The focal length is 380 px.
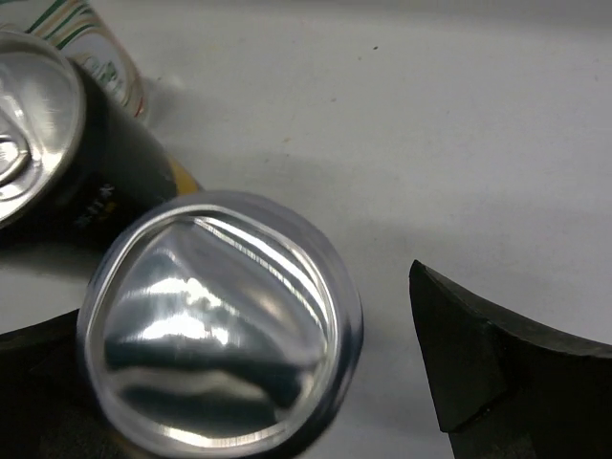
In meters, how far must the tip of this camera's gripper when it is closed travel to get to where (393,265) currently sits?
0.08

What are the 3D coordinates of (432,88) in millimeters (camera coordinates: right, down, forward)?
(76, -89, 240)

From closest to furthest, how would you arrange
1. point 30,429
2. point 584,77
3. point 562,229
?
point 30,429
point 562,229
point 584,77

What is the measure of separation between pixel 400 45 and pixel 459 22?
0.144ft

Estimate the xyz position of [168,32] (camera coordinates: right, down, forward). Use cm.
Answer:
(-10.5, -14.1, 27.0)

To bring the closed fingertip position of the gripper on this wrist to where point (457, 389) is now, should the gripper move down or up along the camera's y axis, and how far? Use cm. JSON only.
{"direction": "down", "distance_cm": 2.4}

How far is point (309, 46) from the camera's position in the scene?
25.7 centimetres

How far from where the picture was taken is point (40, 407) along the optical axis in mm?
68

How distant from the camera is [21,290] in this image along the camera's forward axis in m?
0.23

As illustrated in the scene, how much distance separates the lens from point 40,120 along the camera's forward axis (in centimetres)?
8.5

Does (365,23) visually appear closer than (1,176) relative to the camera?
No

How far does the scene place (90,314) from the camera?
8.0 centimetres

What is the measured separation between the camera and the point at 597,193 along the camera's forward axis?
0.702 feet

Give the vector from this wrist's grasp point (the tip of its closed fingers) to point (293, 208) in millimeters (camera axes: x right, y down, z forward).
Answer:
(-7, -30, 77)

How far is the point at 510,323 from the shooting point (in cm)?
8.7

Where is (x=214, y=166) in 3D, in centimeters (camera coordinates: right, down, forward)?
(-6.3, -3.9, 23.9)

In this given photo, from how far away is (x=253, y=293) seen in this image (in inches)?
3.22

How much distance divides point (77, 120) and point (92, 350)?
52 millimetres

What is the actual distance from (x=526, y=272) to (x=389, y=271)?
0.246 ft

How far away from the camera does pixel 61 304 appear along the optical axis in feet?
0.73

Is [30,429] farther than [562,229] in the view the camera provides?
No

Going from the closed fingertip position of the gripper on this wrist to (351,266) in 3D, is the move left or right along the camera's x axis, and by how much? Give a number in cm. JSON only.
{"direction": "right", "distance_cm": 2.7}

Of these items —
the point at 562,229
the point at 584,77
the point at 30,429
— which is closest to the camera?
the point at 30,429

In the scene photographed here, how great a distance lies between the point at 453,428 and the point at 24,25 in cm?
22.0

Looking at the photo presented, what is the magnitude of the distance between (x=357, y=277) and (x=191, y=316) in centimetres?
14.3

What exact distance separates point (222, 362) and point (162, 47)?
26.2cm

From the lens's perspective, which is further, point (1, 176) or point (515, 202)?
point (515, 202)
